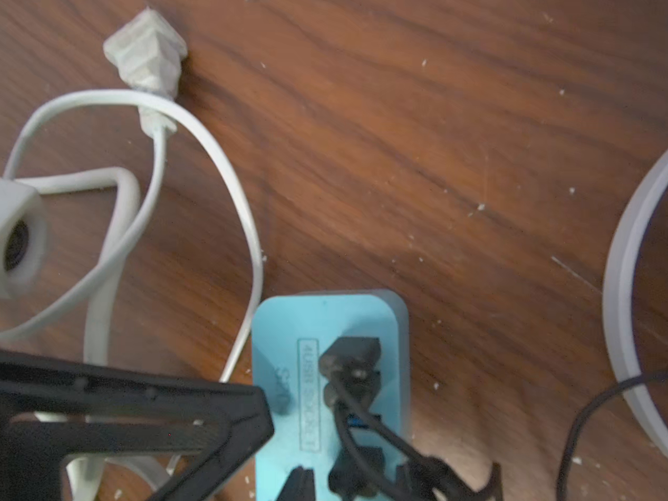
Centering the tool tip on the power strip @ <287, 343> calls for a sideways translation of 0.019 metres to the left.
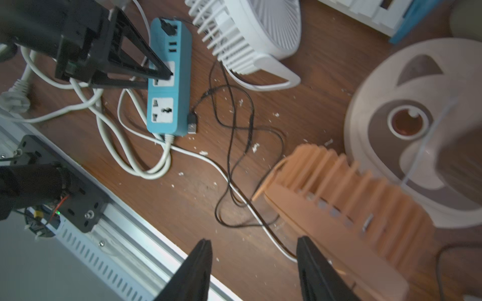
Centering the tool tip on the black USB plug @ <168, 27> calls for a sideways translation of 0.114 metres to the left.
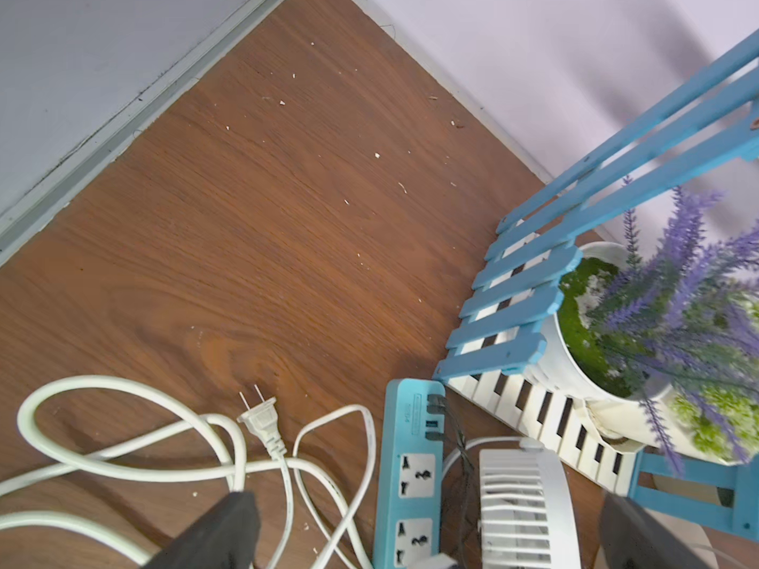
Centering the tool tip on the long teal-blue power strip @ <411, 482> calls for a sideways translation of 0.011 metres to the left.
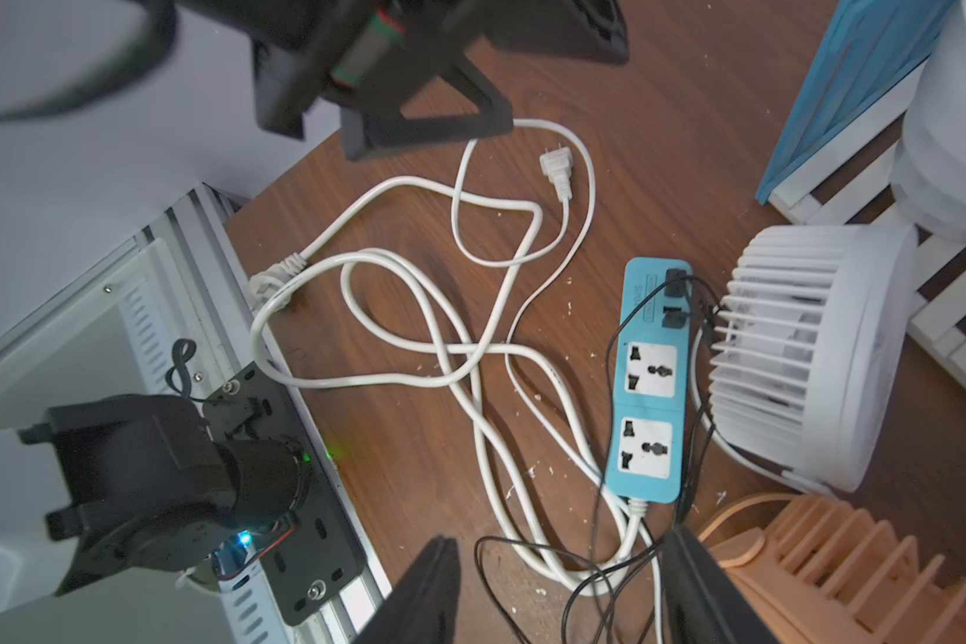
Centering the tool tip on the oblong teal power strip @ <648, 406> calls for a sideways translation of 0.068 metres to the right.
